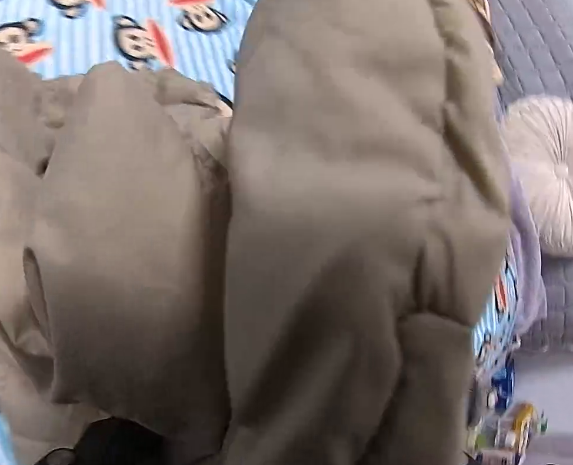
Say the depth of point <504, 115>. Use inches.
Point <504, 115> sits about 27.5 in away.
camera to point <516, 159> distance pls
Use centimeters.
I'd say 65.4 cm.
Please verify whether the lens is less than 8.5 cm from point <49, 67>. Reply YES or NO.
NO.
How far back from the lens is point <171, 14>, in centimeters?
It's 30.5 cm away.
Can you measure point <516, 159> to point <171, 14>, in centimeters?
approx 69.3 cm
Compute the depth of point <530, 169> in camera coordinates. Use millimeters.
Maybe 641 mm.
